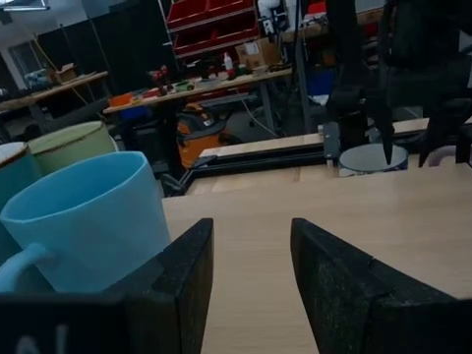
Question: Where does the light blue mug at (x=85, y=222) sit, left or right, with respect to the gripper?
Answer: left

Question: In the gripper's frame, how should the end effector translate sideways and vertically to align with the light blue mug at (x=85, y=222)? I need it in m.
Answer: left 0.08 and down 0.02

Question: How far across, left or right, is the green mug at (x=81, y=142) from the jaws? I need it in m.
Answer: left 0.14

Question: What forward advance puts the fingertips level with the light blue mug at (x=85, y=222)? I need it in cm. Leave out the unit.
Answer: 5

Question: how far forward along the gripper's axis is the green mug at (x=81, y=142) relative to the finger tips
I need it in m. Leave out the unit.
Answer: 0.17

